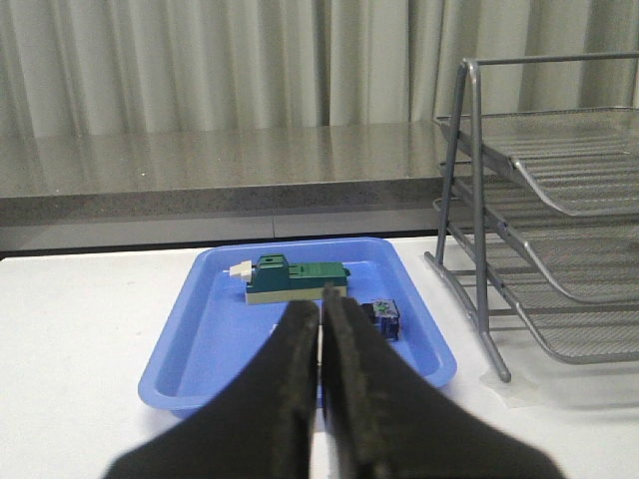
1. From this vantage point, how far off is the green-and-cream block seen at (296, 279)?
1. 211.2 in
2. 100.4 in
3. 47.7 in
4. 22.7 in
4. 22.7 in
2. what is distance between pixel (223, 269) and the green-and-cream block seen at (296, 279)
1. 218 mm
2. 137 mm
2. 137 mm
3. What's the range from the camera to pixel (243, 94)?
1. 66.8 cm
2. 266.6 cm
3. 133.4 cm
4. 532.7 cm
3. 133.4 cm
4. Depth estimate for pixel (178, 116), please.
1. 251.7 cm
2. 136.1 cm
2. 136.1 cm
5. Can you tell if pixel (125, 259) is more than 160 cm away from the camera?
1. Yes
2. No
2. No
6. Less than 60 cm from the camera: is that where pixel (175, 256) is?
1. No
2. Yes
1. No
